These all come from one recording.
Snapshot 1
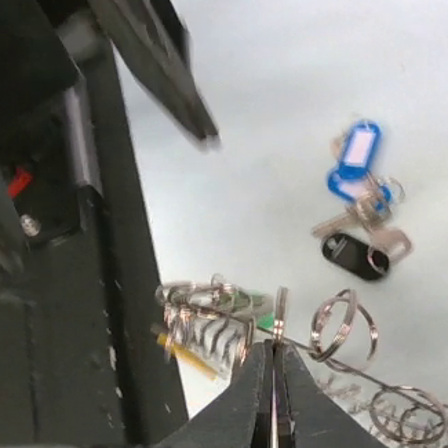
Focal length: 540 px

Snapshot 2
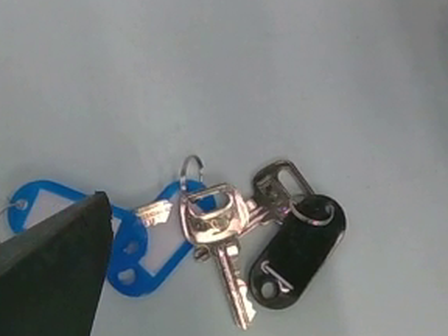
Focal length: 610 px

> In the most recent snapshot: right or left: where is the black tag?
Right.
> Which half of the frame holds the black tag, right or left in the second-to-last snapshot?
Right.
